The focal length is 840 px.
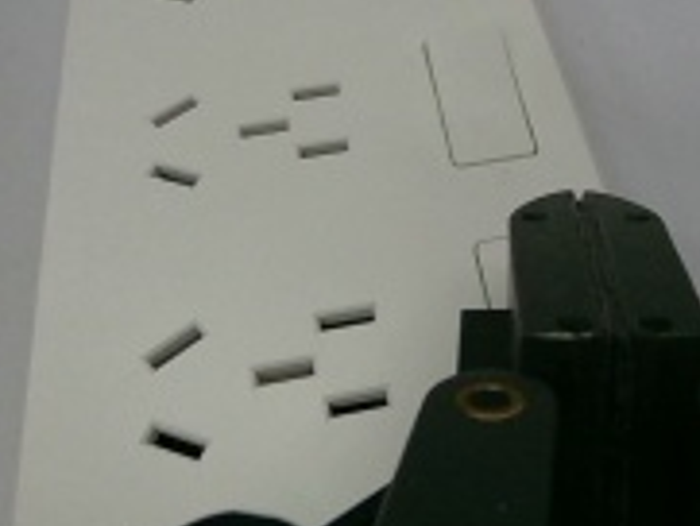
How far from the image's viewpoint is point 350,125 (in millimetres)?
137

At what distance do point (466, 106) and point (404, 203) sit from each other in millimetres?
22

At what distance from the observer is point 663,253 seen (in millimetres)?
83

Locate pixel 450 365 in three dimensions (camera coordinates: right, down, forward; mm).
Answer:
(13, 13, 110)

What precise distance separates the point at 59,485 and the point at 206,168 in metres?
0.050

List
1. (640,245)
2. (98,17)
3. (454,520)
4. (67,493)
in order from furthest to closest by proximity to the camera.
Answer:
(98,17), (67,493), (640,245), (454,520)

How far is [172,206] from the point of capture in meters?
0.133

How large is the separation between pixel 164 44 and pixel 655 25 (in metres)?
0.102

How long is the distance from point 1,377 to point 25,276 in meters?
0.019

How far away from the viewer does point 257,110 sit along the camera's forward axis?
5.58 inches

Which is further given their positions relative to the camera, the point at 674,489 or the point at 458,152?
the point at 458,152

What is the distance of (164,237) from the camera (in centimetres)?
13.1

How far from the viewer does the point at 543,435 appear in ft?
0.214

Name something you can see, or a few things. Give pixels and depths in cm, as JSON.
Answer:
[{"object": "power strip", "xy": [272, 98], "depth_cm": 14.3}]

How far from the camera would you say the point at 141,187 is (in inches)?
5.37

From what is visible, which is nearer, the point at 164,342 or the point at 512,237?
the point at 512,237

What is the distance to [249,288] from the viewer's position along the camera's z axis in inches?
4.87

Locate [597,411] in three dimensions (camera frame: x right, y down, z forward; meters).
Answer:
(0.022, 0.014, 0.074)
